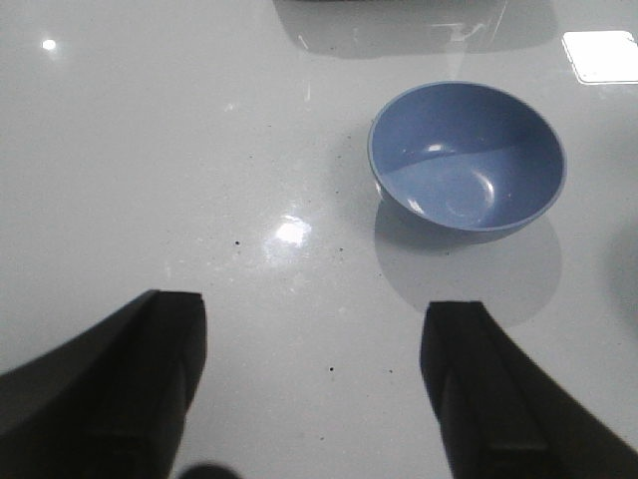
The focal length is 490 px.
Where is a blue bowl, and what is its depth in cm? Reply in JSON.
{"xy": [468, 157], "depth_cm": 39.6}
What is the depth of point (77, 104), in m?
0.440
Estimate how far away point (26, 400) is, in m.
0.073
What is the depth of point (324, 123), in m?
0.426
